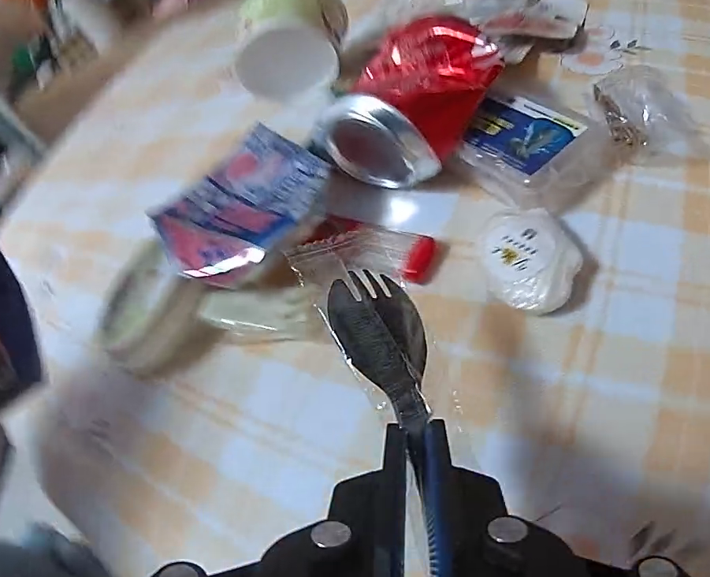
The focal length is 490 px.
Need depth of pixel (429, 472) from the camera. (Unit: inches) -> 3.9 in.
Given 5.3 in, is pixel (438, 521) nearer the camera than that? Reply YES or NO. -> YES.
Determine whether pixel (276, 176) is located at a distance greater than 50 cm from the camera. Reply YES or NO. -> NO.
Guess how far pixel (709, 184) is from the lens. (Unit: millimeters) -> 177 mm.
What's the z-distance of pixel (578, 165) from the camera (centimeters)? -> 18.9 cm.
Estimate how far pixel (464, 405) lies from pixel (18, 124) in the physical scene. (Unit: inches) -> 75.0 in.
